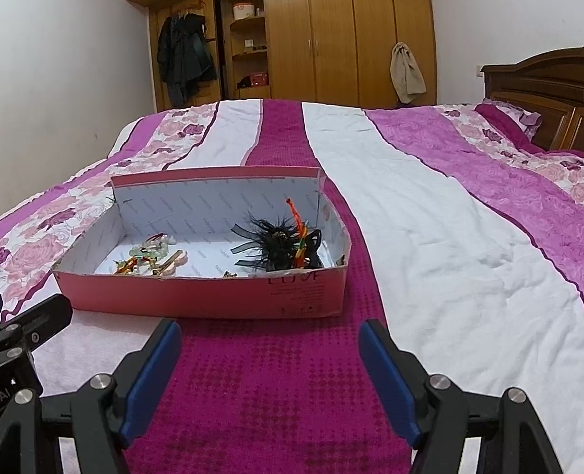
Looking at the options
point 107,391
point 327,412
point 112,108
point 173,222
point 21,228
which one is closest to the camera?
point 107,391

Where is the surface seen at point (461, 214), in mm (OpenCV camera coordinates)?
(260, -35, 396)

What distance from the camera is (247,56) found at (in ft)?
8.514

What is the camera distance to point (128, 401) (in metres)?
0.059

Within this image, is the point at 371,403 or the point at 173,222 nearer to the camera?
the point at 371,403

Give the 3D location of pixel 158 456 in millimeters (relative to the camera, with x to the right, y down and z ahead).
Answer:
(-75, 129, 124)

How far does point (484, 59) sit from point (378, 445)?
2392 millimetres

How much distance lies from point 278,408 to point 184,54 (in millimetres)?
3166

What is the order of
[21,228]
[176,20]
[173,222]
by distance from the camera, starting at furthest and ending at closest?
[176,20] > [21,228] > [173,222]

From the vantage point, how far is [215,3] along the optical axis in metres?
2.296

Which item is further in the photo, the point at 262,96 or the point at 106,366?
the point at 262,96

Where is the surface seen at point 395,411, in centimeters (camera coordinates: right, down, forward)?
(3.1, 5.0, 7.1)

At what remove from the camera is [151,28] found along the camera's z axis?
96.35 inches

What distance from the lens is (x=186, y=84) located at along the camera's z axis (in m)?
2.634

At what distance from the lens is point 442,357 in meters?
0.186

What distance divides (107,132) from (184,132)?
5.272 ft

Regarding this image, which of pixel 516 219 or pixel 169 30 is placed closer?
pixel 516 219

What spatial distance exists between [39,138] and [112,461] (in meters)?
2.139

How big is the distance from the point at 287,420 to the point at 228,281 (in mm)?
107

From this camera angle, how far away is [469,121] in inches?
45.67

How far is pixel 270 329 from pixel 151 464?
138 millimetres

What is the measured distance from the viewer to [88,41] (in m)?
1.570

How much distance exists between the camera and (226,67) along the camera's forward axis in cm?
266.1
